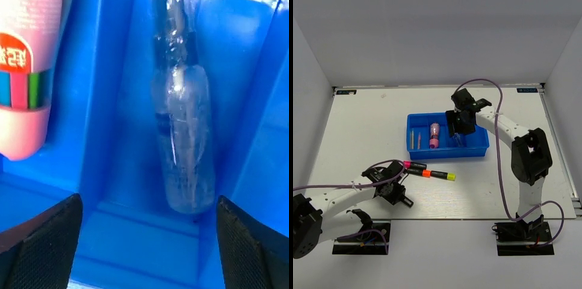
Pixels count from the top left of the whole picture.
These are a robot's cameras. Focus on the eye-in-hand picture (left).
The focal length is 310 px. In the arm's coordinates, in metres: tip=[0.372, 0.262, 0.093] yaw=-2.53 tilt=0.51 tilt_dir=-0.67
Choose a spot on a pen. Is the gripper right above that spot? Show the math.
Pen: at (182, 132)
Going straight down, the gripper lands at: (163, 165)
Error right in the image ≈ 0.012 m
Error up in the image ≈ 0.022 m
Image right, in the arm's axes = (cos(yaw), sin(yaw)) = (cos(-2.53), sin(-2.53)) = (-0.819, -0.574)
Image up, in the arm's axes = (-sin(yaw), cos(yaw)) = (0.574, -0.819)
Move = error right × image right + error up × image up = 0.012 × (-0.819, -0.574) + 0.022 × (0.574, -0.819) = (0.003, -0.025) m
New position = tip + move = (0.372, 0.262) + (0.003, -0.025) = (0.375, 0.237) m
Length of the move = √(0.003² + (-0.025)²) = 0.025 m
Lined up (within 0.02 m)? 0.025 ≥ 0.02, so no
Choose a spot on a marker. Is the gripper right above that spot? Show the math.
Marker: at (15, 61)
Going straight down, the gripper lands at: (163, 165)
Error right in the image ≈ -0.076 m
Error up in the image ≈ 0.061 m
Image right, in the arm's axes = (cos(yaw), sin(yaw)) = (cos(-2.53), sin(-2.53)) = (-0.819, -0.574)
Image up, in the arm's axes = (-sin(yaw), cos(yaw)) = (0.574, -0.819)
Move = error right × image right + error up × image up = -0.076 × (-0.819, -0.574) + 0.061 × (0.574, -0.819) = (0.097, -0.006) m
New position = tip + move = (0.372, 0.262) + (0.097, -0.006) = (0.469, 0.256) m
Length of the move = √(0.097² + (-0.006)²) = 0.097 m
Lined up (within 0.02 m)? 0.097 ≥ 0.02, so no
